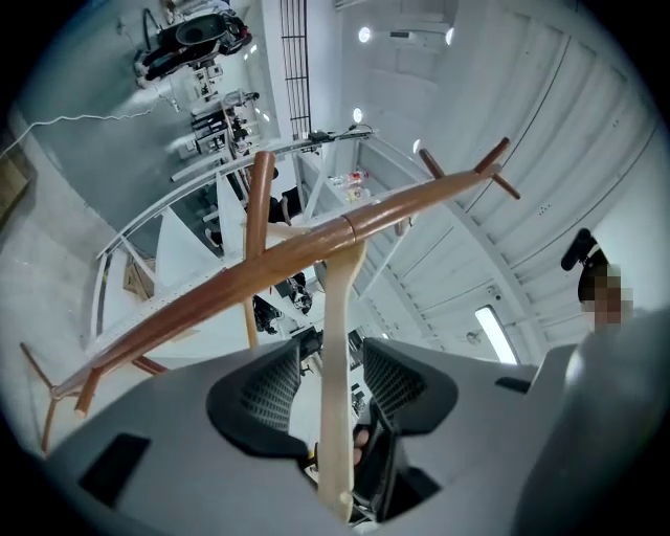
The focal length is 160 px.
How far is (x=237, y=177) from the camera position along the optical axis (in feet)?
5.060

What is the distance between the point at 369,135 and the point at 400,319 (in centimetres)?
343.5

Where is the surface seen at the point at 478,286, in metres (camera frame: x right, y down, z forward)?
(1.614, 0.228, 1.412)

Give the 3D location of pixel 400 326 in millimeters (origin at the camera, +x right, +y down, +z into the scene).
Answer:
(1513, 1398, 3397)

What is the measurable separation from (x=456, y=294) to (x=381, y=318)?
275.3 centimetres

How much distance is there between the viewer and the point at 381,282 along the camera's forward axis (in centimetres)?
340.7

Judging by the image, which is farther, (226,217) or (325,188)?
(325,188)

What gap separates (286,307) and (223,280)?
84.7cm

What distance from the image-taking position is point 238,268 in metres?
0.113

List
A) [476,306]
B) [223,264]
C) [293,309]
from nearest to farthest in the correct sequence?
[223,264] → [293,309] → [476,306]

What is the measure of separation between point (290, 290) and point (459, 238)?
1.770 m

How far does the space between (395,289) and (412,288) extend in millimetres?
369

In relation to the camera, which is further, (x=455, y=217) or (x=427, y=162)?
(x=455, y=217)

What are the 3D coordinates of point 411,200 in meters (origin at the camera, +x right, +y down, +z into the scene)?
(0.085, -0.073, 0.158)

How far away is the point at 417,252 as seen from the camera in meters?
2.188

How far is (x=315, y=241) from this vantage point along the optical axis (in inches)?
5.05

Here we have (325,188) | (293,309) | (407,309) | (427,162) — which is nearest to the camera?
(427,162)

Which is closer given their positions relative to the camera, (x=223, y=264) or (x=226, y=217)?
(x=223, y=264)

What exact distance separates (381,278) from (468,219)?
224.9 centimetres

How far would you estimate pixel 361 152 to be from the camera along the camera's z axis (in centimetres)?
86.9

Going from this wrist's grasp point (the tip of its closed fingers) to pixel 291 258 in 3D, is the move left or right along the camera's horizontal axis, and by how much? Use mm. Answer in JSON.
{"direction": "left", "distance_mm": 43}

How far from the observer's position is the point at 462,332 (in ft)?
6.061

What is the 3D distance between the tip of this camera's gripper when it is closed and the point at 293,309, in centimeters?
108.5

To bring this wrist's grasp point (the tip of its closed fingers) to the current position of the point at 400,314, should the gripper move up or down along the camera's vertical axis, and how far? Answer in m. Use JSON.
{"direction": "down", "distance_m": 0.997}

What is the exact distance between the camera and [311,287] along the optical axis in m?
2.294

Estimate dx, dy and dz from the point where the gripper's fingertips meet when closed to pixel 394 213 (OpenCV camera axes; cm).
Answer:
(5.2, -10.7, 4.1)

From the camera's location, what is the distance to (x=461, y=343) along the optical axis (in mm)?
1919
